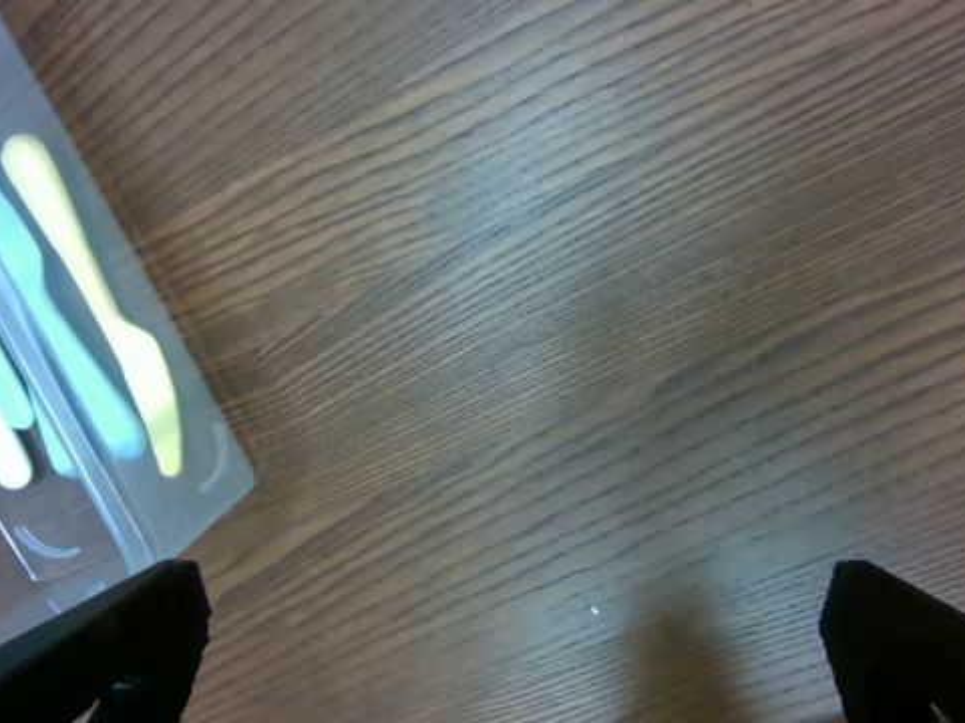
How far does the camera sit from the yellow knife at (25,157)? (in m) 0.302
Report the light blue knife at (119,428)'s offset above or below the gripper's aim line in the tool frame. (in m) down: 0.096
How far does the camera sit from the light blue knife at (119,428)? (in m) 0.326
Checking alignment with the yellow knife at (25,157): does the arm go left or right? left
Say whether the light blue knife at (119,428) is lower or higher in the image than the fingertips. higher
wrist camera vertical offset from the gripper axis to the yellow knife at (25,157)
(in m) up: 0.032
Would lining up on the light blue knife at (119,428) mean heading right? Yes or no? no
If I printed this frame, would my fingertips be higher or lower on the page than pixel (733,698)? higher
